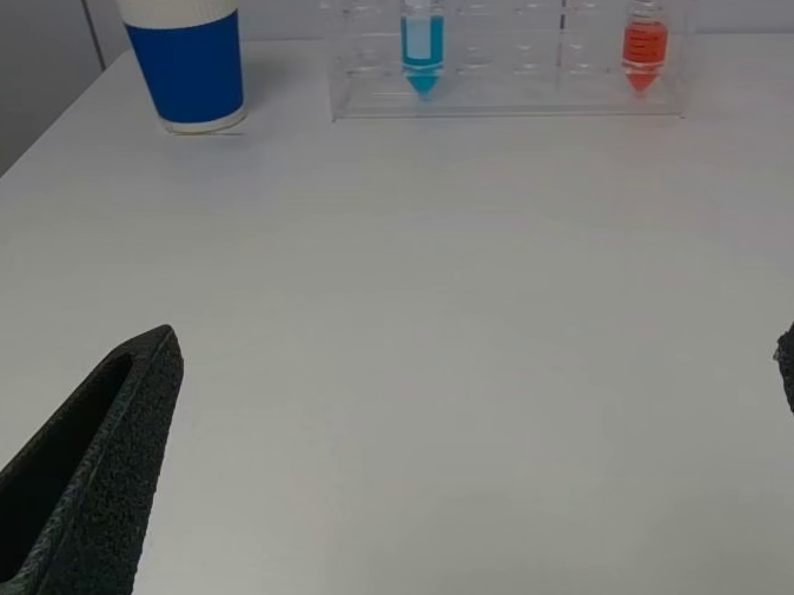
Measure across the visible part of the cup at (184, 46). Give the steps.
True span ≈ 6.4 cm
Opposite edges: (135, 49), (239, 43)
Span in the image = √((239 − 135)² + (49 − 43)²) = 104 px
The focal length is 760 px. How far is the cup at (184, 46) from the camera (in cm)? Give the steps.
Distance from the camera = focal length × true span / span in the image = 760 × 6.4 / 104 = 46.8 cm
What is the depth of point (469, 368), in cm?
32.7
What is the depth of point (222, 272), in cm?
38.7
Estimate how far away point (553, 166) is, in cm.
46.2
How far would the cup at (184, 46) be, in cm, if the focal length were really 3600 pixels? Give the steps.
Distance from the camera = focal length × true span / span in the image = 3600 × 6.4 / 104 = 221.5 cm
